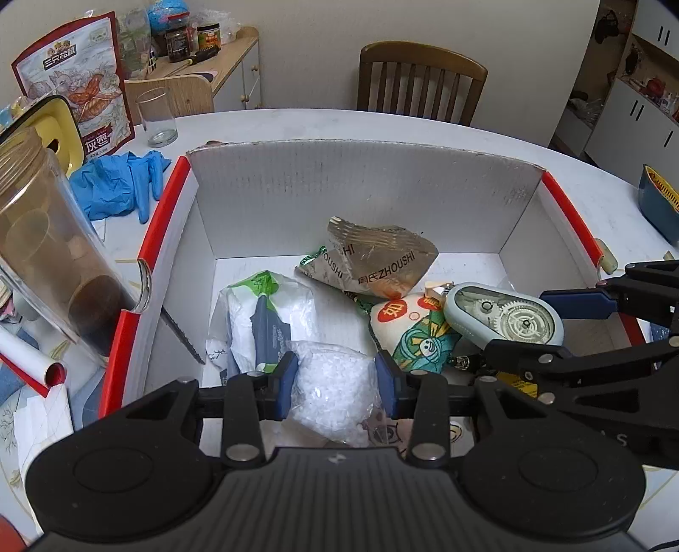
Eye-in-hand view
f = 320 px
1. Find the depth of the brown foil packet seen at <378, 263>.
Maybe 19.7 centimetres.
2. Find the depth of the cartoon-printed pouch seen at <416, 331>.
Maybe 19.2 centimetres.
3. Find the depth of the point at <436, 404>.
Maybe 8.0 centimetres.
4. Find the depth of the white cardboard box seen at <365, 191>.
Maybe 22.8 centimetres.
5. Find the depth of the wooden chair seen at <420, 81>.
Maybe 93.2 centimetres.
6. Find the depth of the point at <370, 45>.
Maybe 77.4 centimetres.
